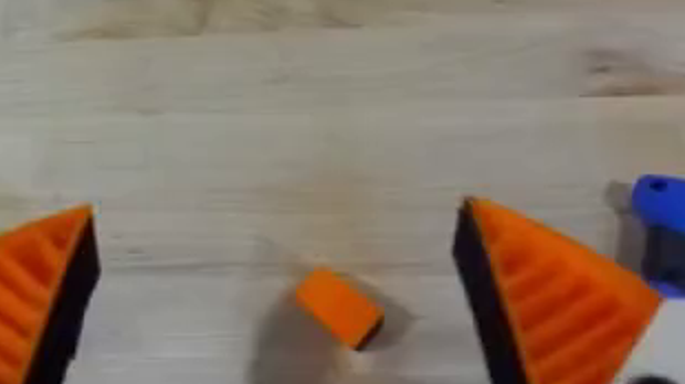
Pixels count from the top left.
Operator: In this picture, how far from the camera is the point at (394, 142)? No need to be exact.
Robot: 43 cm.
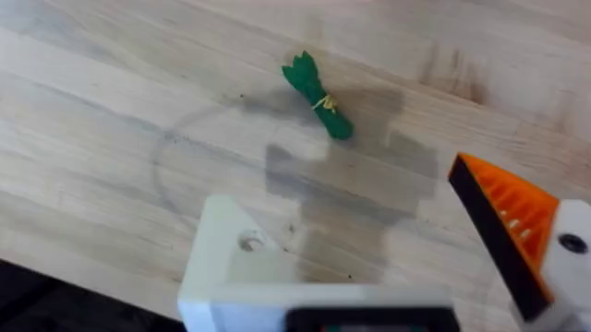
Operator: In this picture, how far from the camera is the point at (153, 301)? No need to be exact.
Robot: 39 cm.
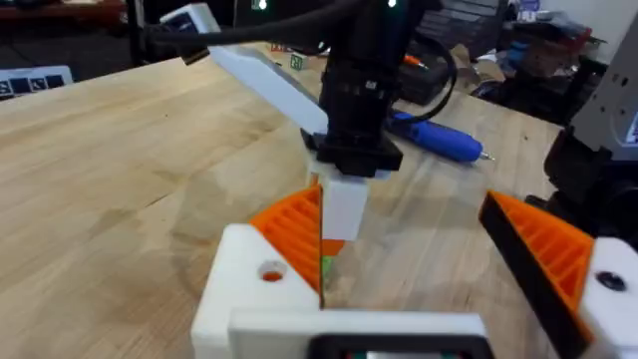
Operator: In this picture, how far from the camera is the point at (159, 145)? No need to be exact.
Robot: 49 cm.
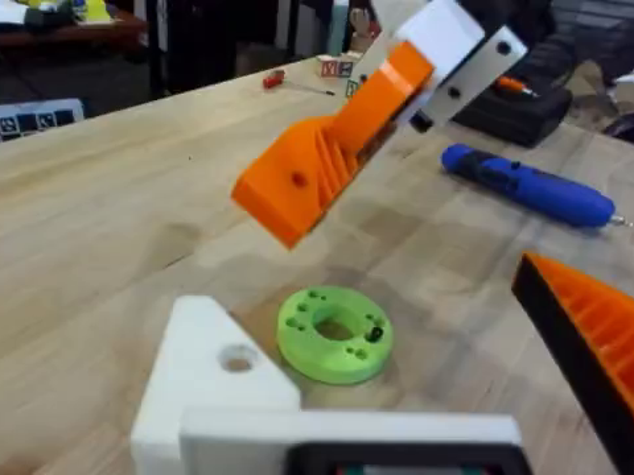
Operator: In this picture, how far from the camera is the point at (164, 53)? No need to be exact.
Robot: 265 cm.
